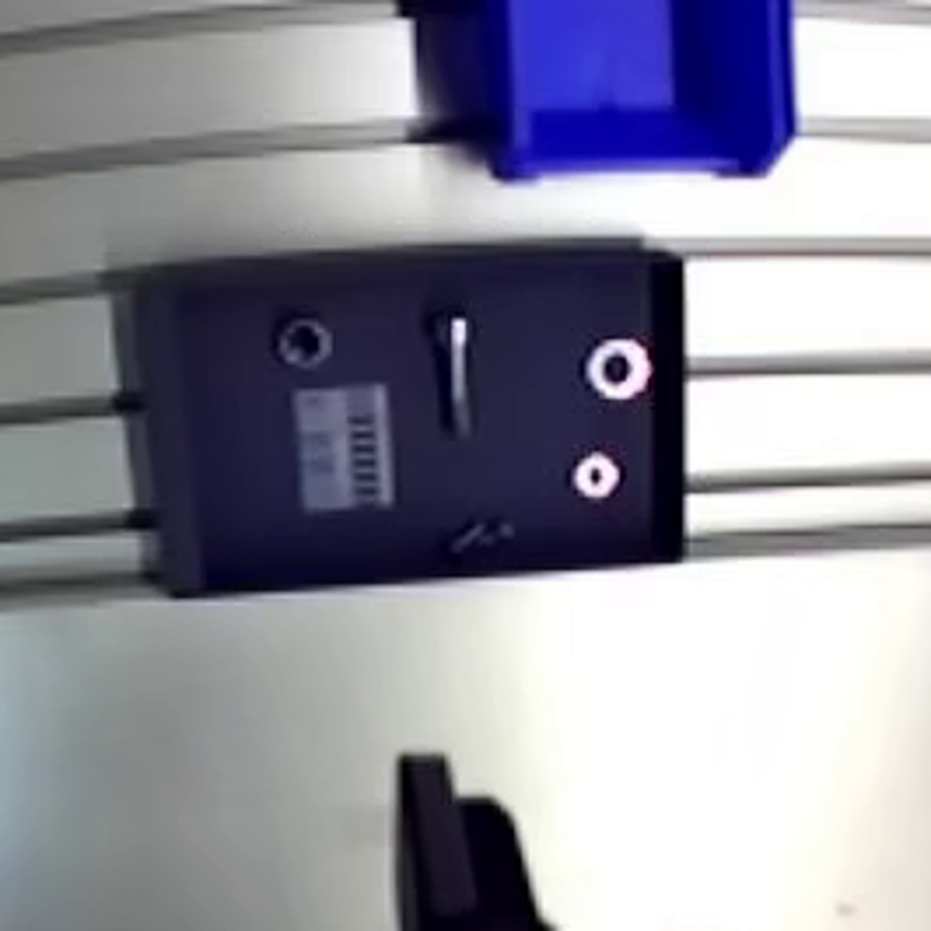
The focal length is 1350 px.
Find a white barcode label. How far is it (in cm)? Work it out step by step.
Location: (337, 414)
Endpoints: (340, 386), (348, 509)
Apparent span = √((348 - 340)² + (509 - 386)²) = 123 px
Real span ≈ 5.0 cm
Depth = focal length × real span / apparent span = 1350 × 5.0 / 123 = 54.9 cm
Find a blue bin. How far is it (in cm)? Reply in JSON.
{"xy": [631, 22], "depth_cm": 47.3}
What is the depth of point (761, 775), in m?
0.590
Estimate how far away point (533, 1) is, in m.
0.470
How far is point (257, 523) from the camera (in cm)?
54.7
